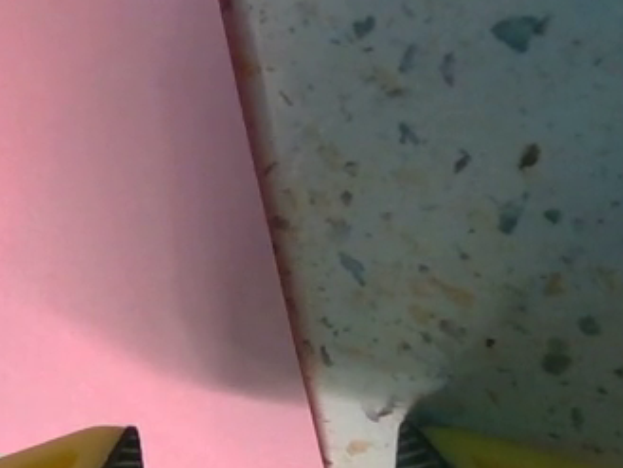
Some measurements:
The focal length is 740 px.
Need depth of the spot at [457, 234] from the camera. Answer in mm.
78

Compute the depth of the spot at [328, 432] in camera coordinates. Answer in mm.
101

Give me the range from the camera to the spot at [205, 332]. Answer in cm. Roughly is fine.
10

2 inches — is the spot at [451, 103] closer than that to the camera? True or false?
false

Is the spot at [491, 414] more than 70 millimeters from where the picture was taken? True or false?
true

